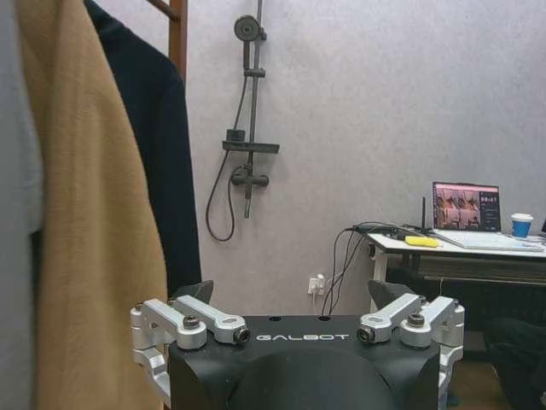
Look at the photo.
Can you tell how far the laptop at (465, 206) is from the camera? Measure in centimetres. 161.5 centimetres
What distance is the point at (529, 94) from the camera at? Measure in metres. 1.756 metres
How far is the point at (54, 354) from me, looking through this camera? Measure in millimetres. 322 millimetres
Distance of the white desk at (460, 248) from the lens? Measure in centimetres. 133.7 centimetres
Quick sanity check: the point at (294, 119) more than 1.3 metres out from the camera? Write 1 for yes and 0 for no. 1
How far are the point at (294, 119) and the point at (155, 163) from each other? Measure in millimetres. 1283 millimetres
